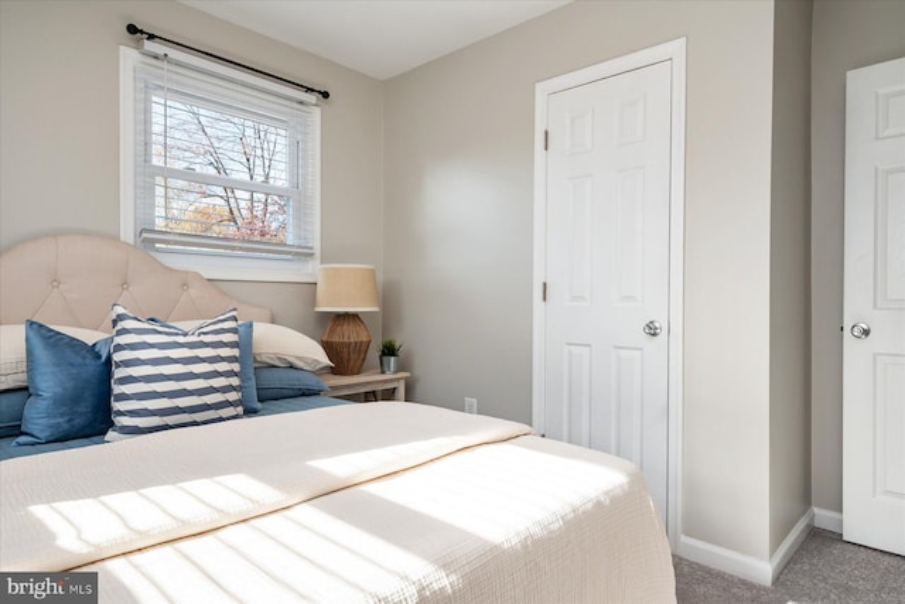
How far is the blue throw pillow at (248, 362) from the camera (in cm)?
208.2
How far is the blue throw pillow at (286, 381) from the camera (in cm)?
234.4
